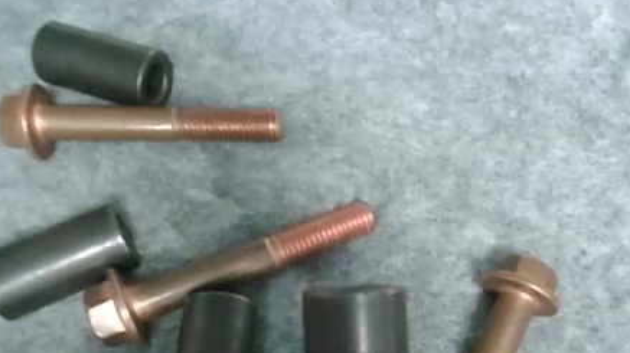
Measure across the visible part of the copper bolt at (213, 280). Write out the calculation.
Real size ≈ 6.2 cm
Endpoints: (87, 316), (338, 246)
Size in pixels = √((338 − 87)² + (316 − 246)²) = 261 px
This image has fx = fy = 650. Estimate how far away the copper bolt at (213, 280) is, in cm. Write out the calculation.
Distance = focal length × real size ÷ size in pixels = 650 × 6.2 ÷ 261 = 15.4 cm
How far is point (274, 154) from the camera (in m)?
0.18
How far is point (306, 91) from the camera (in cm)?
19.2
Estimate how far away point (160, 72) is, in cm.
18.4
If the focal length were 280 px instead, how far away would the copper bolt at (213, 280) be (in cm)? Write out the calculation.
Distance = focal length × real size ÷ size in pixels = 280 × 6.2 ÷ 261 = 6.7 cm
